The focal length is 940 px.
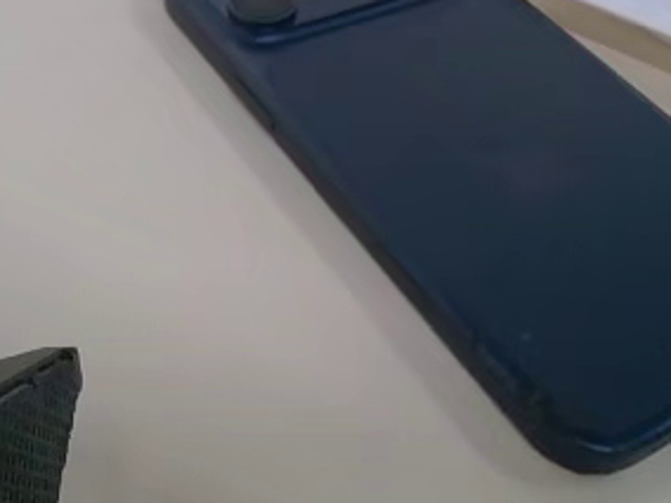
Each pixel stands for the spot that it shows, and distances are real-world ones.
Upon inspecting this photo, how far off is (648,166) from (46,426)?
5.35 inches

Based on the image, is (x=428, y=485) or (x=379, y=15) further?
(x=379, y=15)

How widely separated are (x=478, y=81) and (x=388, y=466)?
9.2 centimetres

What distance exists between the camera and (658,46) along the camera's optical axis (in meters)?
0.23

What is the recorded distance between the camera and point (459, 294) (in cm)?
15.9

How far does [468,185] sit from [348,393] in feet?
0.16

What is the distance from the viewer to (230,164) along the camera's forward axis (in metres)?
0.19

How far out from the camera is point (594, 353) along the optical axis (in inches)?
6.00

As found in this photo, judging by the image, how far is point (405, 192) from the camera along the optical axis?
176 millimetres

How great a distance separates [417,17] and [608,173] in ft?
0.19

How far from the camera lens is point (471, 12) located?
21.6cm

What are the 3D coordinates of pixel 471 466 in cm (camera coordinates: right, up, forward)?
(2.1, -3.4, 14.7)

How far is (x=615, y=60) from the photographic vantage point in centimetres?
23.0

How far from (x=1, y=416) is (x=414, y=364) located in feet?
0.30

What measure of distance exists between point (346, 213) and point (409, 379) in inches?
1.42

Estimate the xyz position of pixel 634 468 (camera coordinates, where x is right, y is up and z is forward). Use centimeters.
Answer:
(4.8, -3.5, 14.8)

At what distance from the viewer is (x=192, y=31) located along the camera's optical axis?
0.698 feet

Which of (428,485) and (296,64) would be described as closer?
(428,485)

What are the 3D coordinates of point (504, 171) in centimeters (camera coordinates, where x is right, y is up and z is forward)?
(3.3, 1.5, 18.2)

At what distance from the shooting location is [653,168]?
0.19 m
